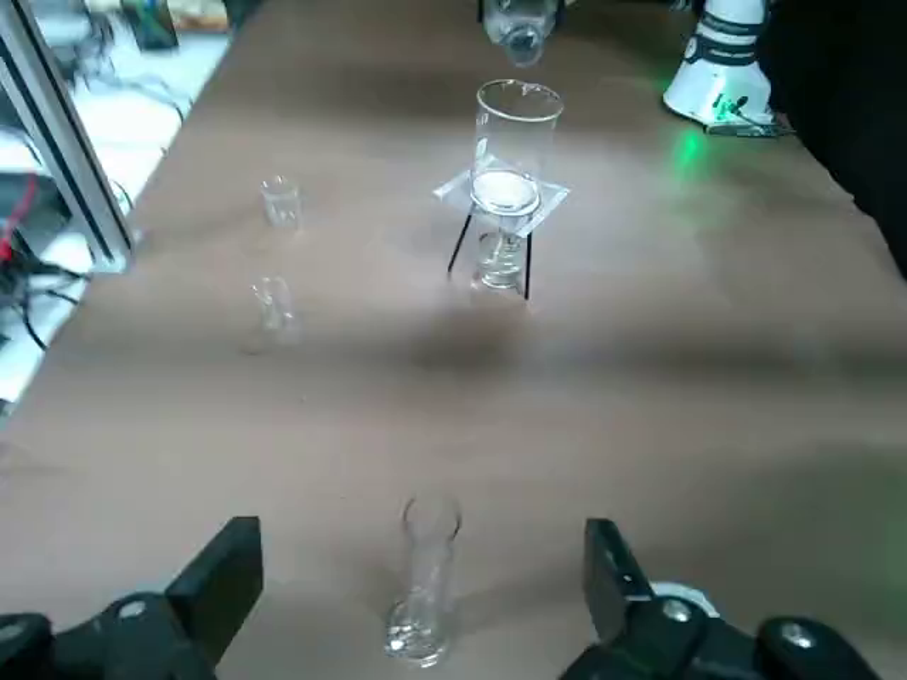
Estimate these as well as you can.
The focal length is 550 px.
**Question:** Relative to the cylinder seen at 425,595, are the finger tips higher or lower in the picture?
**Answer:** higher

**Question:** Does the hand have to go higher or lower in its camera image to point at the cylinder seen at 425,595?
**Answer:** down

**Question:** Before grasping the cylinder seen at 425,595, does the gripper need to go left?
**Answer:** yep

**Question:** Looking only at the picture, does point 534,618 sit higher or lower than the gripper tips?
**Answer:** lower

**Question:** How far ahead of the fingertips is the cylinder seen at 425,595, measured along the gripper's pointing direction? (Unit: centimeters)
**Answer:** 29.4 cm

